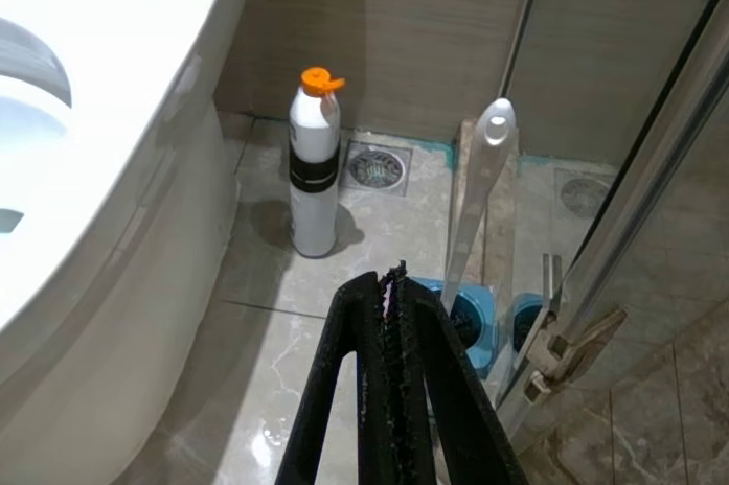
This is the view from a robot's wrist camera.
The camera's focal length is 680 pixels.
Quick check: width of the cleaner?

6.1 cm.

Say the depth of the cleaner.

73.9 cm.

